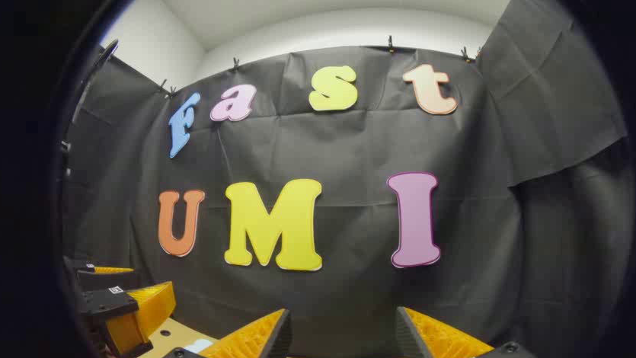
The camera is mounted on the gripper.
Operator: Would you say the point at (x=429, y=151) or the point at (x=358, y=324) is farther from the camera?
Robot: the point at (x=429, y=151)
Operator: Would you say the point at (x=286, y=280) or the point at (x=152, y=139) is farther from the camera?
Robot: the point at (x=152, y=139)
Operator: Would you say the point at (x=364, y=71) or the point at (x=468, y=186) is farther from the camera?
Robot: the point at (x=364, y=71)
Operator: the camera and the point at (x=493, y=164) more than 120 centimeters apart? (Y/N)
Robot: N
